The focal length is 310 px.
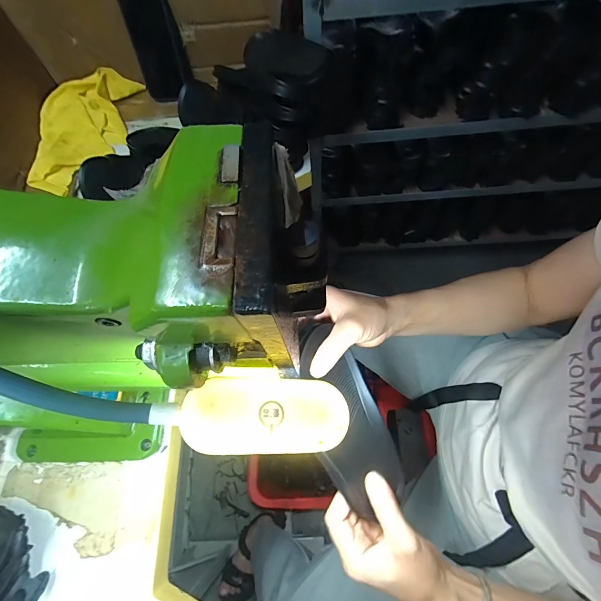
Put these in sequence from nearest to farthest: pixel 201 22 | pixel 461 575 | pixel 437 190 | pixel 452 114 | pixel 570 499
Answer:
pixel 570 499, pixel 461 575, pixel 201 22, pixel 452 114, pixel 437 190

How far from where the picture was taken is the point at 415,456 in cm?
98.6

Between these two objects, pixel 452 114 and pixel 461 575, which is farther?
pixel 452 114

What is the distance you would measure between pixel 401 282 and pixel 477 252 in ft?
0.99

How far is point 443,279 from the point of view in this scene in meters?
1.32

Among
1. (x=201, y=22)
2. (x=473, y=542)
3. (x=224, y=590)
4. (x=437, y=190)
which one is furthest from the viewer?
(x=437, y=190)

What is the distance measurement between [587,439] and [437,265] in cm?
113.1

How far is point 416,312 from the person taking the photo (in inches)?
13.39

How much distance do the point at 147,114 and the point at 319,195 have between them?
47.6 cm

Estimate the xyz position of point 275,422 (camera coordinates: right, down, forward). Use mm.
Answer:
(-11, 55, 141)

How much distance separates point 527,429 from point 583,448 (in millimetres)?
79

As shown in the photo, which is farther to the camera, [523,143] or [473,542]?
[523,143]

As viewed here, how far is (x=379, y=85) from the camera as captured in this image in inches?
26.48

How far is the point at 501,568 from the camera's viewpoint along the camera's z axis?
0.38 meters

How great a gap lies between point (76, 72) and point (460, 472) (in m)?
1.05

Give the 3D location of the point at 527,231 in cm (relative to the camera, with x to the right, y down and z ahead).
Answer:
(82.1, -25.1, 112.9)

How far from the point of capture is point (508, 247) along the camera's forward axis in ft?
3.92

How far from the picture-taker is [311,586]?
0.51m

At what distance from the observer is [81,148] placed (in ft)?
2.08

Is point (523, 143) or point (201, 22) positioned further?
point (523, 143)

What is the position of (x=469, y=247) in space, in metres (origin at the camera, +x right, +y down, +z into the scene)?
(0.652, -0.204, 1.200)

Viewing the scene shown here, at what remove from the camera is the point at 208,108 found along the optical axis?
51.6cm

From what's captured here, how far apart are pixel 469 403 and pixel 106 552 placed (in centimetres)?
48.1
